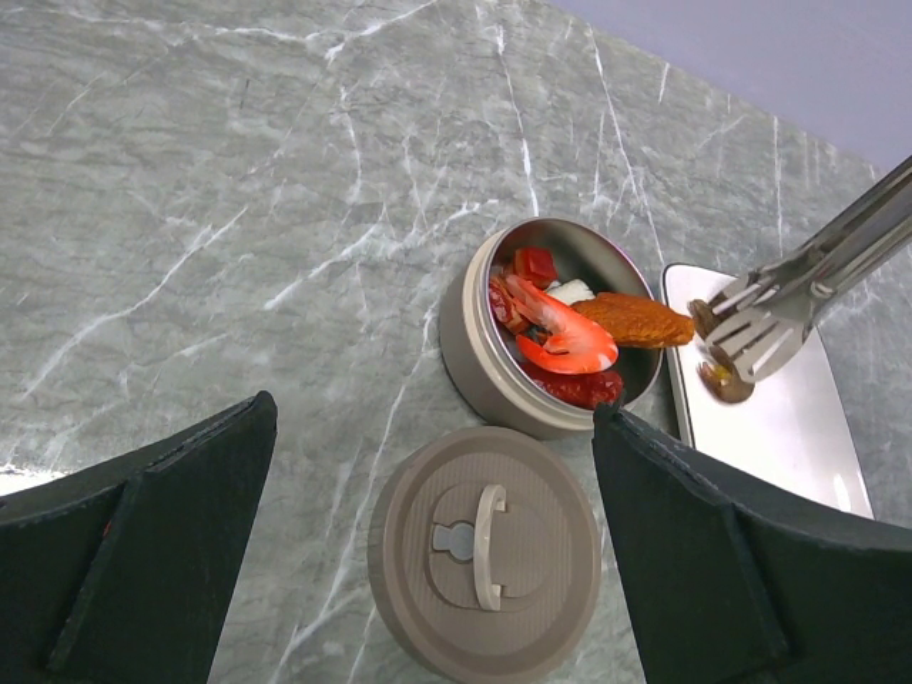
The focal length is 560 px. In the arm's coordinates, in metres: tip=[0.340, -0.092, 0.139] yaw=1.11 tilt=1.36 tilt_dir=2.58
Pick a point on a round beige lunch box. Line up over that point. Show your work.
Round beige lunch box: pixel (489, 378)
Going straight down, the gripper lands at: (320, 494)
Gap right in the image ~ 0.064 m
Gap up in the image ~ 0.053 m
Image right, in the arm's axes = (cos(yaw), sin(yaw)) = (cos(1.11), sin(1.11)) = (0.445, 0.896)
Image up, in the arm's axes = (-sin(yaw), cos(yaw)) = (-0.896, 0.445)
Move = gap right * image right + gap up * image up = 0.064 * (0.445, 0.896) + 0.053 * (-0.896, 0.445) = (-0.019, 0.081) m
Goal = tip + move = (0.340, -0.092) + (-0.019, 0.081) = (0.321, -0.011) m
Length of the move = sqrt((-0.019)**2 + 0.081**2) = 0.083 m
Lined up already (within 0.02 m)? 0.083 >= 0.02, so no
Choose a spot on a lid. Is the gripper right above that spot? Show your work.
Lid: pixel (486, 547)
Going straight down, the gripper lands at: (320, 494)
Gap right in the image ~ 0.065 m
Gap up in the image ~ -0.023 m
Image right, in the arm's axes = (cos(yaw), sin(yaw)) = (cos(1.11), sin(1.11)) = (0.445, 0.896)
Image up, in the arm's axes = (-sin(yaw), cos(yaw)) = (-0.896, 0.445)
Move = gap right * image right + gap up * image up = 0.065 * (0.445, 0.896) + (-0.023) * (-0.896, 0.445) = (0.050, 0.048) m
Goal = tip + move = (0.340, -0.092) + (0.050, 0.048) = (0.390, -0.044) m
Length of the move = sqrt(0.050**2 + 0.048**2) = 0.069 m
Lined up (within 0.02 m)? 0.069 >= 0.02, so no
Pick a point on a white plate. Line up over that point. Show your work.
White plate: pixel (787, 435)
Going straight down, the gripper lands at: (320, 494)
Gap right in the image ~ 0.317 m
Gap up in the image ~ 0.067 m
Image right, in the arm's axes = (cos(yaw), sin(yaw)) = (cos(1.11), sin(1.11)) = (0.445, 0.896)
Image up, in the arm's axes = (-sin(yaw), cos(yaw)) = (-0.896, 0.445)
Move = gap right * image right + gap up * image up = 0.317 * (0.445, 0.896) + 0.067 * (-0.896, 0.445) = (0.081, 0.314) m
Goal = tip + move = (0.340, -0.092) + (0.081, 0.314) = (0.421, 0.222) m
Length of the move = sqrt(0.081**2 + 0.314**2) = 0.324 m
Lined up already (within 0.02 m)? 0.324 >= 0.02, so no
